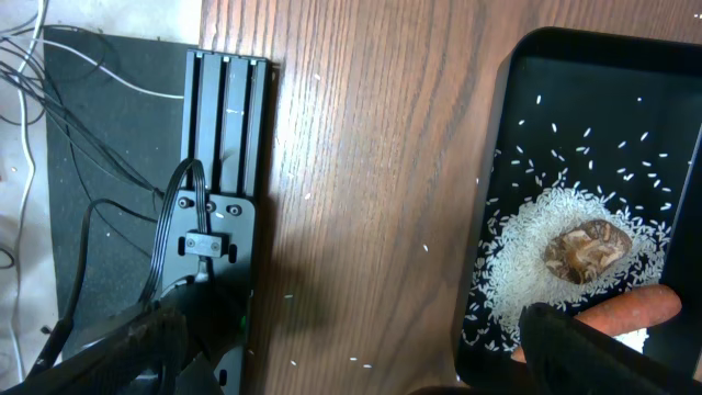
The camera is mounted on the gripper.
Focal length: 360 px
[request] What's the camera depth reading for the carrot at x=640, y=308, in inches? Number only.
[reply] 11.0
[request] To point the jaws dead-on at the black tray at x=618, y=83, how much should they move horizontally and vertically in the gripper's own frame, in inches?
[reply] 8.0 right; 1.3 up
[request] How far across, left or right, is the carrot at x=640, y=308 from the jaws, in inches?
[reply] 8.9 right
[request] Along the line the hand is pointing, how far ahead of the fingertips does the black tray at x=618, y=83 lie, in inches? Number only.
[reply] 8.4
